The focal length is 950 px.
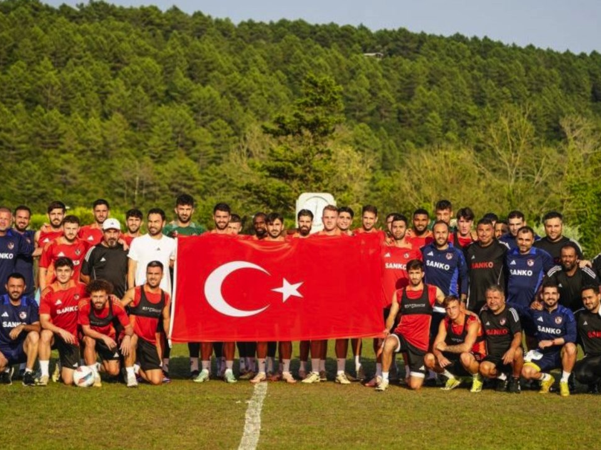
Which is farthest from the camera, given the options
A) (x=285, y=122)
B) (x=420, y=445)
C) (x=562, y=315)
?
(x=285, y=122)

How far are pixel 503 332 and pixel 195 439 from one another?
4.66 metres

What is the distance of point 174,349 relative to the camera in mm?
17273

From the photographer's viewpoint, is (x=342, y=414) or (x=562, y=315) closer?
(x=342, y=414)

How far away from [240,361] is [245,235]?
1.71 metres

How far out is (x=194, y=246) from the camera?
1225cm

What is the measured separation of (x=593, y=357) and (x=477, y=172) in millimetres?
59027

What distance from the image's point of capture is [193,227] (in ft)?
42.3

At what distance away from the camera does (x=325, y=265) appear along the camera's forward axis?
1236cm

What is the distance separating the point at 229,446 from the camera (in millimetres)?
8051

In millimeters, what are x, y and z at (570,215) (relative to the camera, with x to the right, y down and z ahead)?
(18581, -669, 64947)

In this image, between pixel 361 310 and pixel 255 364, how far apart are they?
164 centimetres

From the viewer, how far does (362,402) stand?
1039cm

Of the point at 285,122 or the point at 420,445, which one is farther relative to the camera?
the point at 285,122

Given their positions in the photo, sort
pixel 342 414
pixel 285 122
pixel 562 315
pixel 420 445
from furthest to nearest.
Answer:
pixel 285 122 → pixel 562 315 → pixel 342 414 → pixel 420 445

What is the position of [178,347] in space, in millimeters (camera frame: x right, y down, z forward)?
(-2236, 2261, 17506)

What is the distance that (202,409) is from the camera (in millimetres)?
9868

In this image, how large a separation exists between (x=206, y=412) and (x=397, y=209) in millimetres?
68350

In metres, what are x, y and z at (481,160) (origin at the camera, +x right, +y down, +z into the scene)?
(15.16, -5.39, 79.30)

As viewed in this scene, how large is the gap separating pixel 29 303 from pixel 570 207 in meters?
56.1

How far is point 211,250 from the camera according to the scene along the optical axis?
12.3 metres

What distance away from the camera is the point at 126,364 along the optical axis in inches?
454

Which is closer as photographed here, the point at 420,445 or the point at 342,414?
the point at 420,445
